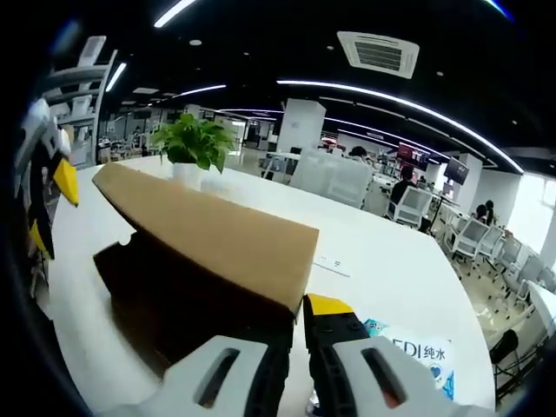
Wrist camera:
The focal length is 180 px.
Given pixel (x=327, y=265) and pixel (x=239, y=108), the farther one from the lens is pixel (x=239, y=108).
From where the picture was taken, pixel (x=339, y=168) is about 106 cm away.
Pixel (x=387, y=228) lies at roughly 76 cm from the camera.
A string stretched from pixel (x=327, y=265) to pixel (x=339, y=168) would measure 76 cm.
